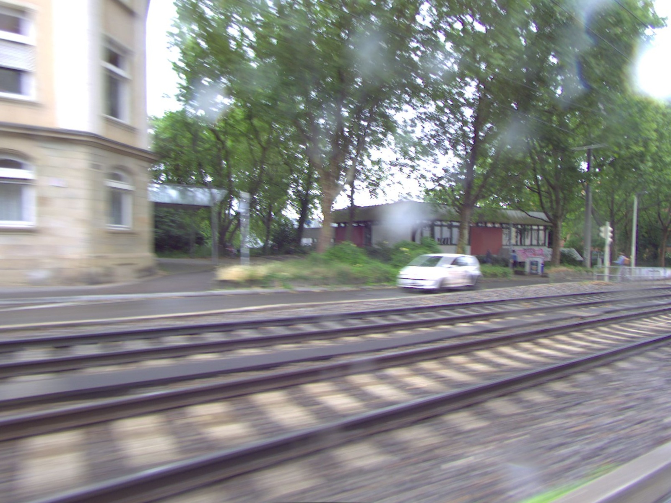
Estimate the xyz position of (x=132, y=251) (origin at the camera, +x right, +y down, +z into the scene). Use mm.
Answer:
(-7727, 1, 15526)

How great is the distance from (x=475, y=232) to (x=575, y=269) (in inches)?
376

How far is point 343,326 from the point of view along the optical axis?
8.82 metres

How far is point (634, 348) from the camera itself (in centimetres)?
725

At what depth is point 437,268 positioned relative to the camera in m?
16.1

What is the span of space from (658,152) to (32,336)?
35.9 m

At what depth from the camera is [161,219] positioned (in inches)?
1233

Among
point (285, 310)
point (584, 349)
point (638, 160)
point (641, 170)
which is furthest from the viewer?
point (641, 170)

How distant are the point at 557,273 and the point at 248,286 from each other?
2380 cm

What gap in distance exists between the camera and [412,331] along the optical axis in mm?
8333

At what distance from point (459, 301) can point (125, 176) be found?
41.8 ft

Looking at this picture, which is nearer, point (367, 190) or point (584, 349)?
point (584, 349)

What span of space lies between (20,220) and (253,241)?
43433 mm

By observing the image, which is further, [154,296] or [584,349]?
[154,296]

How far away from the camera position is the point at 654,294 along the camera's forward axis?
55.9ft

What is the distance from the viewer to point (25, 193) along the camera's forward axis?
41.6ft

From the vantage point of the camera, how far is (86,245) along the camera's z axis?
1345 centimetres

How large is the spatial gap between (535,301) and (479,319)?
5.19m

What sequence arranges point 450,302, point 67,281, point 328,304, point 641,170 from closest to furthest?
point 328,304 → point 450,302 → point 67,281 → point 641,170

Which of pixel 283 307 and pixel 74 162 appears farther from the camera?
pixel 74 162

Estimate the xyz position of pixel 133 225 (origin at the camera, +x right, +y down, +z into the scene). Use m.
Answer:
(-7.70, -0.96, 15.57)

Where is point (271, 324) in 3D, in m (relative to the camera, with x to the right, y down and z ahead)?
(-1.30, 1.42, 8.29)

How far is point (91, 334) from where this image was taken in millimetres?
7028
